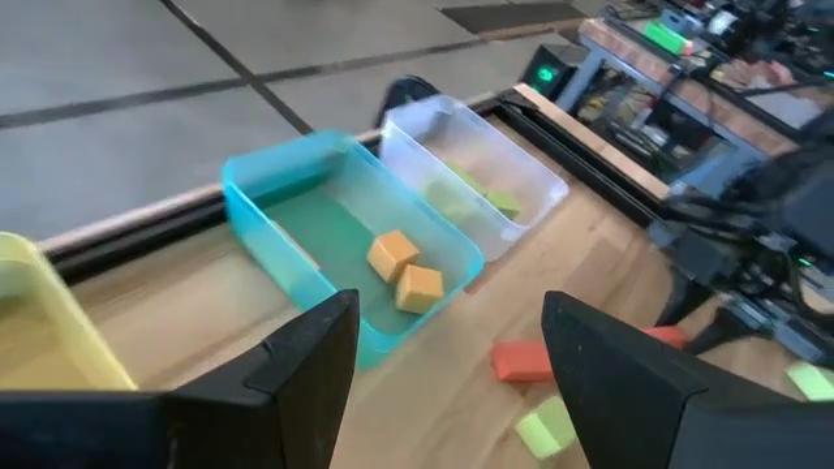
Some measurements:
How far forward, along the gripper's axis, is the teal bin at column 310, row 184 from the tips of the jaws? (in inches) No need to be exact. 12 in
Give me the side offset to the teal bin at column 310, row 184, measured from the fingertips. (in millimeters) 117 mm left
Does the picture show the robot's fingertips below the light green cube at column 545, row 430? no
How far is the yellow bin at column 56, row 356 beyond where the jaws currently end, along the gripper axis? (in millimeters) 112 mm
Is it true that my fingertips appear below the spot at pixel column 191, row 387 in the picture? no
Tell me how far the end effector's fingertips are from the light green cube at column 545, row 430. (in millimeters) 239 mm
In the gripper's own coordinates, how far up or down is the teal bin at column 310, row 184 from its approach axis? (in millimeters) 35 mm down
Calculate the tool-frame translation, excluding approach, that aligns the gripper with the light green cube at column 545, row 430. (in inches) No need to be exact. 3 in right, 7 in down
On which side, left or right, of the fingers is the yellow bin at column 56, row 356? left
